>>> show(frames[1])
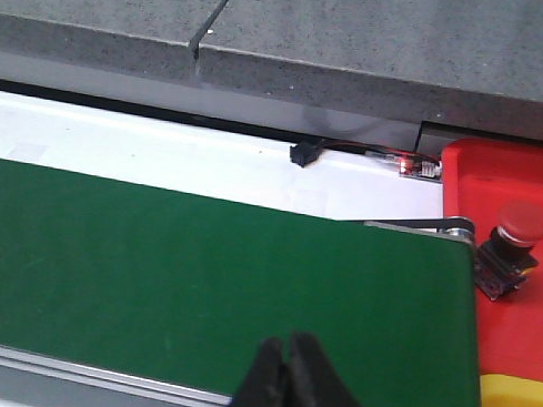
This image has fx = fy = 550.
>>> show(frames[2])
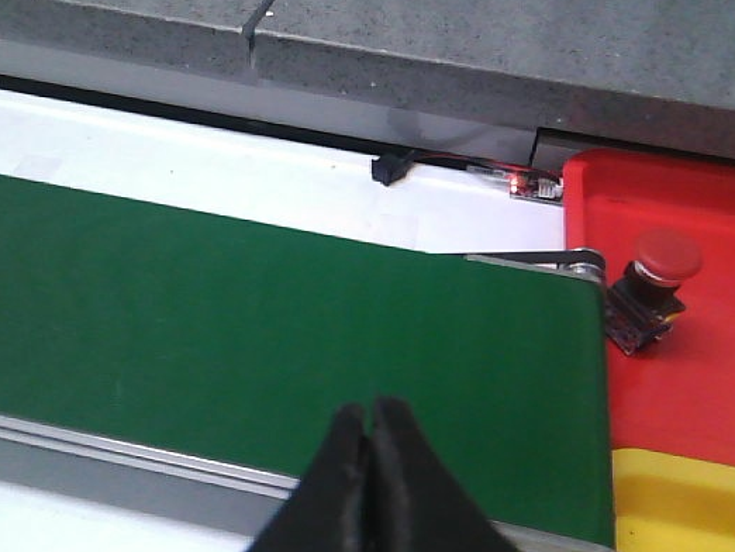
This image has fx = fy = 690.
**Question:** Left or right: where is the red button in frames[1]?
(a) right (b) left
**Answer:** (a) right

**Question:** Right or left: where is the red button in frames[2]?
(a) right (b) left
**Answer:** (a) right

